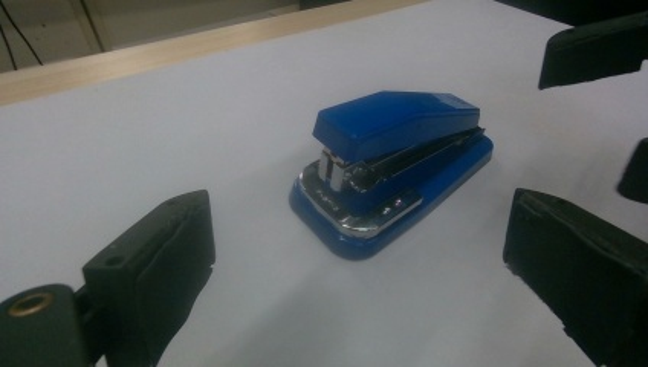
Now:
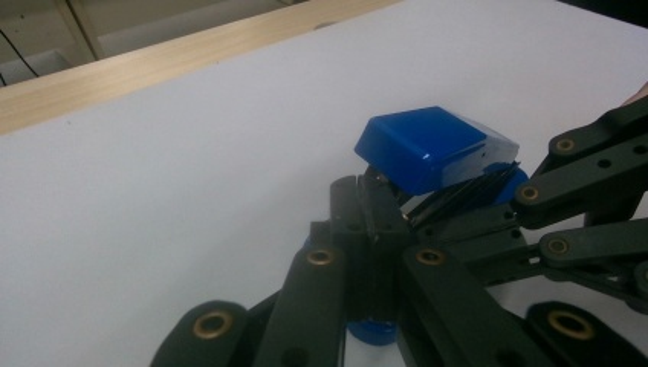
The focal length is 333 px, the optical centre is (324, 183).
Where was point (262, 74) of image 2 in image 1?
[267, 60]
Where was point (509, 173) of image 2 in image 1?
[474, 137]
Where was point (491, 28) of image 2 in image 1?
[475, 33]
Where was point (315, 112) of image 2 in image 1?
[313, 91]
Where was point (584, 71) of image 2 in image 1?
hidden
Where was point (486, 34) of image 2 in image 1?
[471, 37]
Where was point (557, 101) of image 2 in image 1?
[529, 92]
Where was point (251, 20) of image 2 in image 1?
[259, 22]
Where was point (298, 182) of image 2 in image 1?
[295, 142]
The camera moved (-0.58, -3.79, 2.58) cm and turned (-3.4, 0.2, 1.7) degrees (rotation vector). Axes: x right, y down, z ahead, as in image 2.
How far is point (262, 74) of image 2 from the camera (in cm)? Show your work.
Same point in image 1: (267, 60)
Lens distortion: small
Corrected for the turn = (267, 60) rotated by (3.4, -0.2, -1.7) degrees = (260, 39)
Disparity in y = 39 - 74 = -35 px
Pixels from centre = 39 - 183 = -144 px
Depth = (focal length · move down - pixels from centre · move ahead) / disparity = (333 · (-3.79) - (-144) · 2.58) / (-35) = (-1262.07 - (-371.52)) / (-35) = -890.55 / (-35) = 25.4 cm
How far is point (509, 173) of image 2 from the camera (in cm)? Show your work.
Same point in image 1: (474, 137)
Lens distortion: small
Corrected for the turn = (474, 137) rotated by (3.4, -0.2, -1.7) degrees = (472, 112)
Disparity in y = 112 - 173 = -61 px
Pixels from centre = 112 - 183 = -71 px
Depth = (focal length · move down - pixels from centre · move ahead) / disparity = (333 · (-3.79) - (-71) · 2.58) / (-61) = (-1262.07 - (-183.18)) / (-61) = -1078.89 / (-61) = 17.7 cm
